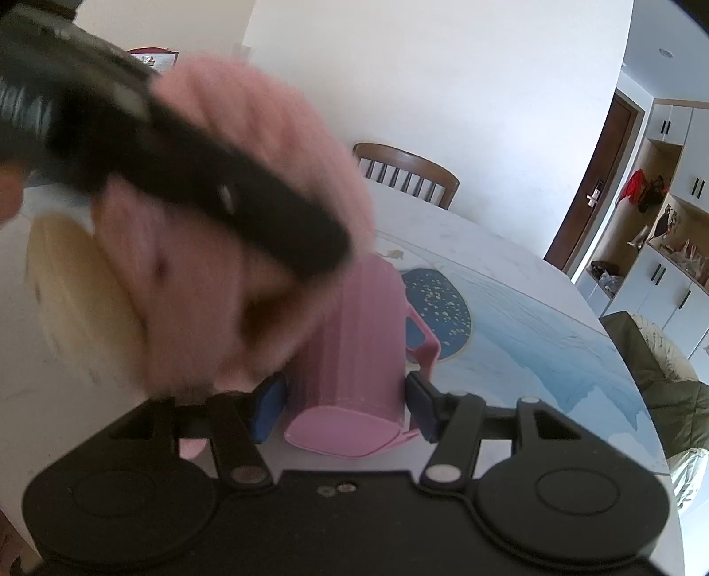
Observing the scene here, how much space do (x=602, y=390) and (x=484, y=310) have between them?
164 millimetres

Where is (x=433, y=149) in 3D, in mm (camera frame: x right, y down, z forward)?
(288, -611, 1135)

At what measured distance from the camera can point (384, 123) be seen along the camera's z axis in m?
1.122

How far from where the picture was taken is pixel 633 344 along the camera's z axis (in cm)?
49.5

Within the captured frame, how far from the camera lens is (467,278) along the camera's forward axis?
0.387m

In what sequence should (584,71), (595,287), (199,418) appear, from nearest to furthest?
(199,418) < (584,71) < (595,287)

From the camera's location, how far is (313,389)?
110mm

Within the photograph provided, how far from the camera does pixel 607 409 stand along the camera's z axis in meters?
0.246

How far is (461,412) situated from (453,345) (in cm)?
18.1

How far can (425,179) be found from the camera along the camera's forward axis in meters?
1.191

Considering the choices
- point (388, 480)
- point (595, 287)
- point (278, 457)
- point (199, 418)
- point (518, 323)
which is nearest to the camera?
point (388, 480)

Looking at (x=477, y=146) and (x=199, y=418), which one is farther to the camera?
(x=477, y=146)

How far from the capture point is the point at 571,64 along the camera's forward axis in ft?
2.592

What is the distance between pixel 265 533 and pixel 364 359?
3.07 inches

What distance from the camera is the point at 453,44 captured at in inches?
34.85

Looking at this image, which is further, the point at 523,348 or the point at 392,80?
the point at 392,80

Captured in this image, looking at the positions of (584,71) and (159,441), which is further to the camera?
(584,71)

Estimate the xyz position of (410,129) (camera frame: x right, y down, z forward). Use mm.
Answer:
(200, -683, 1115)

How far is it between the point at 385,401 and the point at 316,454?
4.7 cm

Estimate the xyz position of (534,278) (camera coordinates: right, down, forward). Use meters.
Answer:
(0.291, -0.050, 0.488)

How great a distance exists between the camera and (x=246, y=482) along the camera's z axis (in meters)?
0.053

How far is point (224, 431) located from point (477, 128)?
130.2cm

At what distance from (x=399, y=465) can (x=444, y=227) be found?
0.478 metres
